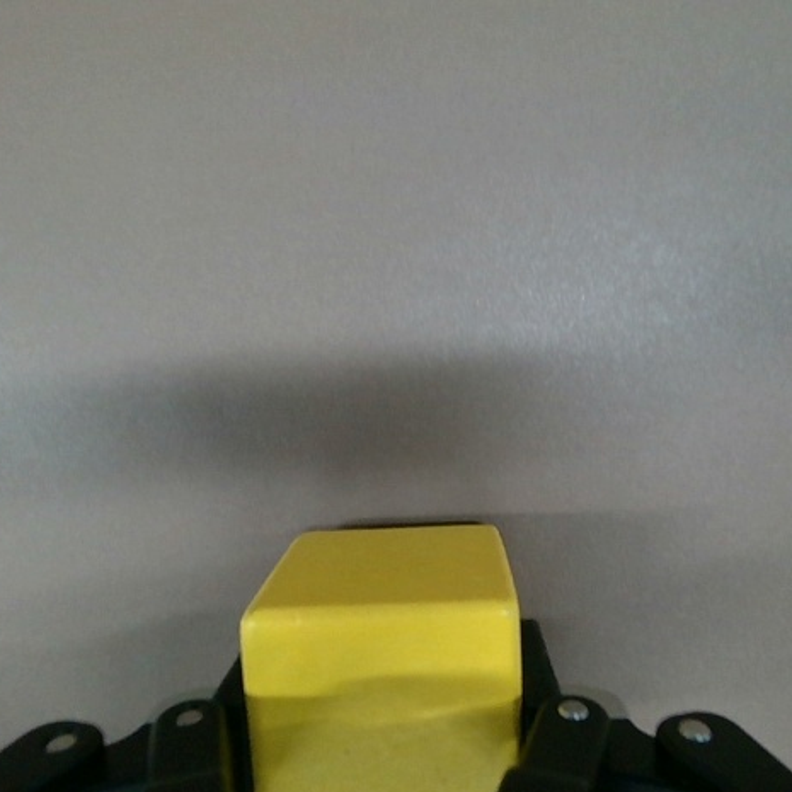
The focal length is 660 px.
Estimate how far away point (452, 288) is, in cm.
16.1
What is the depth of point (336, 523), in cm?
16.6
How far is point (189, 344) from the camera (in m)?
0.164
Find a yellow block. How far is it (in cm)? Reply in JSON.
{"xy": [382, 634], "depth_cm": 11.7}
